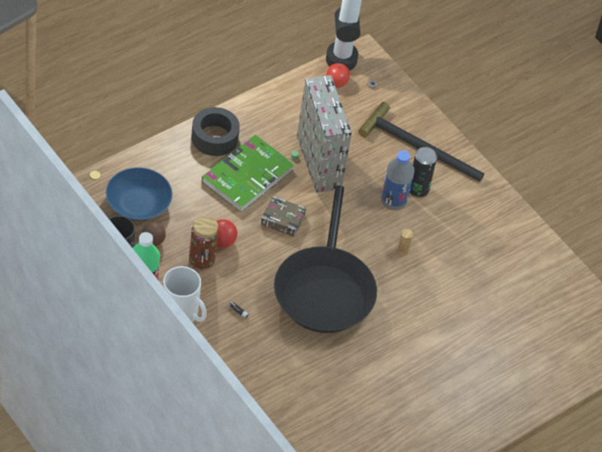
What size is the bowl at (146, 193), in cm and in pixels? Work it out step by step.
True size ≈ 15.5 cm
Opposite edges: (106, 193), (171, 193)
Size in pixels = 171 − 106 = 65 px
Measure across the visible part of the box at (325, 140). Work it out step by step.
True size ≈ 27.0 cm
Opposite edges: (305, 80), (341, 185)
Size in pixels = √((341 − 305)² + (185 − 80)²) = 111 px
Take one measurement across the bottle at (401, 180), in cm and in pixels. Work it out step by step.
True size ≈ 6.2 cm
Opposite edges: (385, 177), (411, 183)
Size in pixels = √((411 − 385)² + (183 − 177)²) = 27 px
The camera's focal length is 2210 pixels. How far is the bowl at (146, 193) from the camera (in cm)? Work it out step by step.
Distance = focal length × true size / size in pixels = 2210 × 15.5 / 65 = 527.0 cm
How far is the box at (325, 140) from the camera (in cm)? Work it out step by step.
Distance = focal length × true size / size in pixels = 2210 × 27.0 / 111 = 537.6 cm
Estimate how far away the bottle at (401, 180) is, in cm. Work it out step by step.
Distance = focal length × true size / size in pixels = 2210 × 6.2 / 27 = 507.5 cm
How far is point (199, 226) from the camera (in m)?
5.052
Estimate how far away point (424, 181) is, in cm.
529.0
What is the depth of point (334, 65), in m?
5.507
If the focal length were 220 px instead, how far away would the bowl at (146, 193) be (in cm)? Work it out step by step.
Distance = focal length × true size / size in pixels = 220 × 15.5 / 65 = 52.5 cm
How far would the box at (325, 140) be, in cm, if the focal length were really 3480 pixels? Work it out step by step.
Distance = focal length × true size / size in pixels = 3480 × 27.0 / 111 = 846.5 cm
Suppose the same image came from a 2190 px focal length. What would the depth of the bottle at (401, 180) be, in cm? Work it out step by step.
Distance = focal length × true size / size in pixels = 2190 × 6.2 / 27 = 502.9 cm
